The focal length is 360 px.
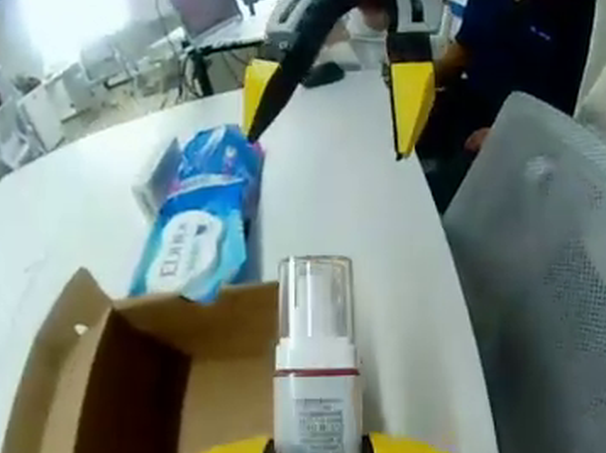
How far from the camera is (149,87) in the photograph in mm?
2354

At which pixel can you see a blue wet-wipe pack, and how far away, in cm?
[198, 207], 39.0 cm

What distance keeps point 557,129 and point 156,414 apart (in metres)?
0.39

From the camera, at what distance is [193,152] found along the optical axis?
443 millimetres

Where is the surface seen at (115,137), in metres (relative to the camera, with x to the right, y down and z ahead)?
(-0.435, -0.221, 0.741)

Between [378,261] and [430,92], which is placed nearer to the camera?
[430,92]

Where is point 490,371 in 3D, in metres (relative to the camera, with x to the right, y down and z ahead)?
(0.172, 0.128, 0.276)

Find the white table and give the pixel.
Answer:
(2, 266)

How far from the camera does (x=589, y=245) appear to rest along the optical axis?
0.20 meters

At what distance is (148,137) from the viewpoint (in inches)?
26.78

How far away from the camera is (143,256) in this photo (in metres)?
0.34

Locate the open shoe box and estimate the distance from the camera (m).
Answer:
[131, 418], 0.210 m

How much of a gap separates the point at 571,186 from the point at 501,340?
0.485 feet

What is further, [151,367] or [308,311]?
[151,367]

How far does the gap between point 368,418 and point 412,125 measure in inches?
7.71

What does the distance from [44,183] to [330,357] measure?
86.3cm

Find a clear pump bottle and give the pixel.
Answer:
(317, 426)

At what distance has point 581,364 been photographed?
182 millimetres

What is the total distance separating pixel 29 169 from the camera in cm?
81.7

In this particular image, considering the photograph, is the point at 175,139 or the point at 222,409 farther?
the point at 175,139

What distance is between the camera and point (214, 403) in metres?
0.25
